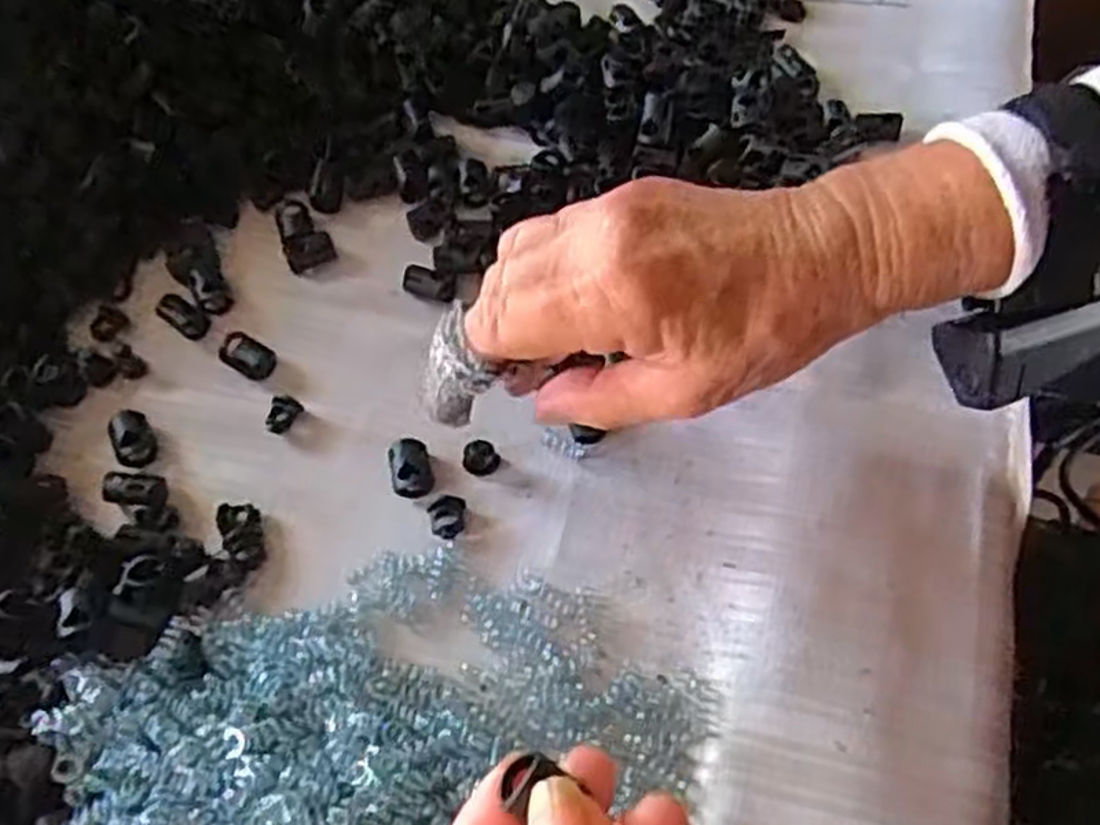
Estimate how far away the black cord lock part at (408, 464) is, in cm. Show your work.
Opposite edges: (412, 437), (412, 500)
Real size: about 2.2 cm
Size in pixels = 500 - 437 = 63 px
Focal length: about 970 px
Depth = focal length * real size / size in pixels = 970 * 2.2 / 63 = 33.9 cm
